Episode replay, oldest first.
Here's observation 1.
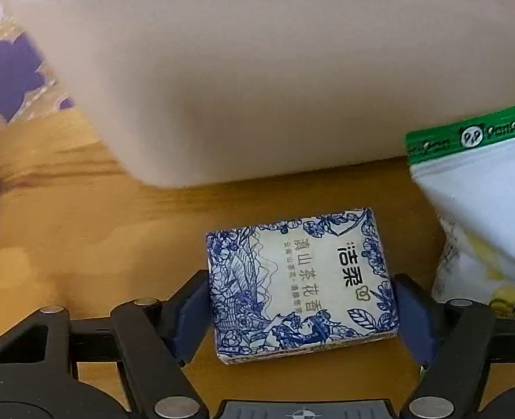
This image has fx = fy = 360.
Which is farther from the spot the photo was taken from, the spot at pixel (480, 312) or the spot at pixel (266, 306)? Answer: spot at pixel (266, 306)
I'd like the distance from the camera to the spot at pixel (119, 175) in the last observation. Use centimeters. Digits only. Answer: 16.2
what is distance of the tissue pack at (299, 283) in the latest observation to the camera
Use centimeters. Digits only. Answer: 11.9
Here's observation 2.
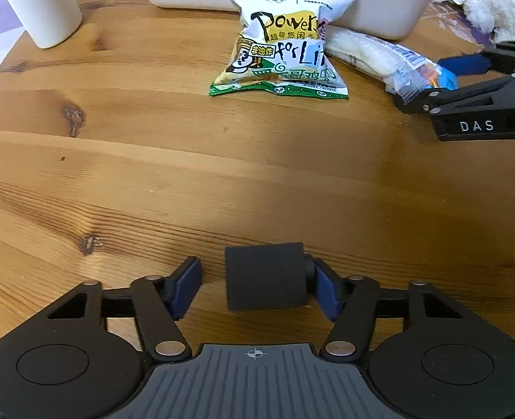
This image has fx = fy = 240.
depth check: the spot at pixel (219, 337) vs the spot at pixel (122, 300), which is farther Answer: spot at pixel (219, 337)
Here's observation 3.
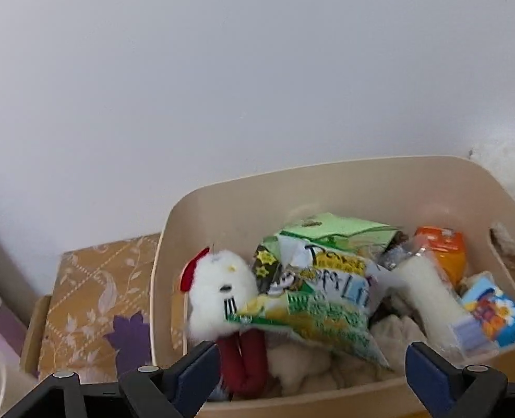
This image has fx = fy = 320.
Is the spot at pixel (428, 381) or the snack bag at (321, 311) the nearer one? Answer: spot at pixel (428, 381)
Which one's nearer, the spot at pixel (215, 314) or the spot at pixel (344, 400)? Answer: spot at pixel (344, 400)
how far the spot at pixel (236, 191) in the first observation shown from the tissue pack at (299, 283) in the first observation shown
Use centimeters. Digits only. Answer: 5.4
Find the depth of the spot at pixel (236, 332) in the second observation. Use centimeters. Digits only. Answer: 12.8
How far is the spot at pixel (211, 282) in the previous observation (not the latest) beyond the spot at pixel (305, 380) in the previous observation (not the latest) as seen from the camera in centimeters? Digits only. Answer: 8.2
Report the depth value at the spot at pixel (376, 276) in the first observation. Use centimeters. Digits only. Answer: 11.5
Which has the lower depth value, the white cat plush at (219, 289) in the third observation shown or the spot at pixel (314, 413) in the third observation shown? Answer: spot at pixel (314, 413) in the third observation shown
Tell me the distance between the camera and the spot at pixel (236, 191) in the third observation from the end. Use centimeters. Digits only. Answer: 15.5
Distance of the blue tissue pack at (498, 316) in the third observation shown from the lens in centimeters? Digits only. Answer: 19.8
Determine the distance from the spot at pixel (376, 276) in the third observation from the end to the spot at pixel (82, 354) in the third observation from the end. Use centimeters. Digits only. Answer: 9.6
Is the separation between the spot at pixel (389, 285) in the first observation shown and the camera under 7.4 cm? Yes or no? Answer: No
